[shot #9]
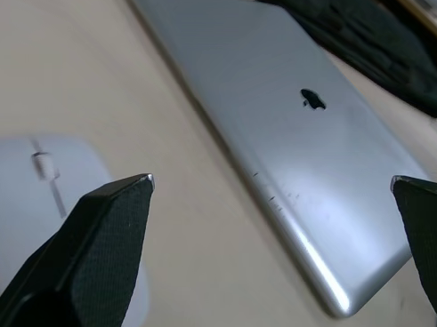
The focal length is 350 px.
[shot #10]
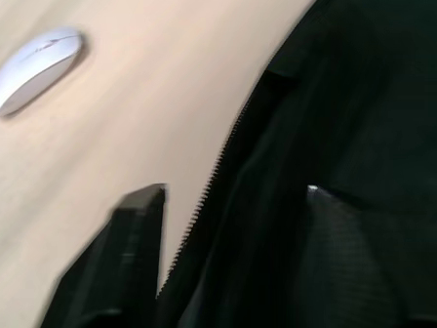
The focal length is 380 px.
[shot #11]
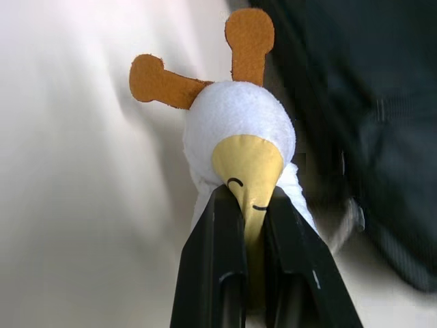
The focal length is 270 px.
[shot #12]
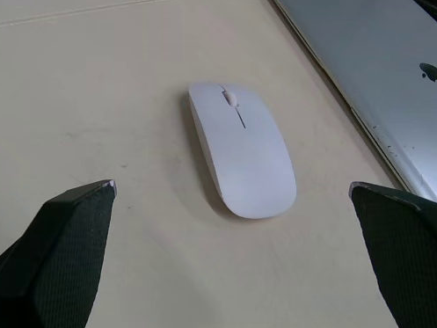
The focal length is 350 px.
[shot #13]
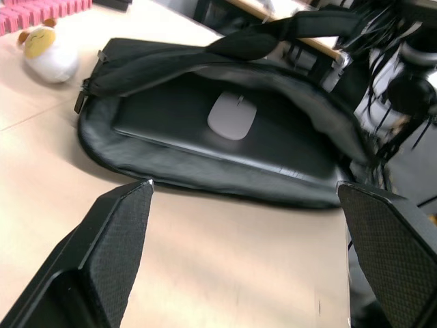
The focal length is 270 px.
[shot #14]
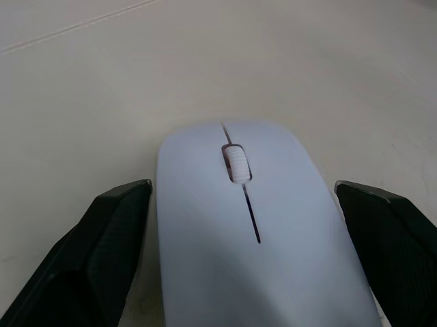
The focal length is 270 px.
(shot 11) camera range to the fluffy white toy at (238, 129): 8.6 cm
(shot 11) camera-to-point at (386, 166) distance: 12.3 cm
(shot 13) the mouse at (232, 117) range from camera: 34.2 cm
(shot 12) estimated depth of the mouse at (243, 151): 21.8 cm
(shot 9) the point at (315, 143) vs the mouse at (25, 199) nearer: the mouse at (25, 199)
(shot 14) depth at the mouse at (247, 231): 7.5 cm
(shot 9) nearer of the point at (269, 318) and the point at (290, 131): the point at (269, 318)
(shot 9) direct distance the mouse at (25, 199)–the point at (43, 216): 1.1 cm
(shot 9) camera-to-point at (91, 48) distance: 23.8 cm
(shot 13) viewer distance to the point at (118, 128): 28.1 cm
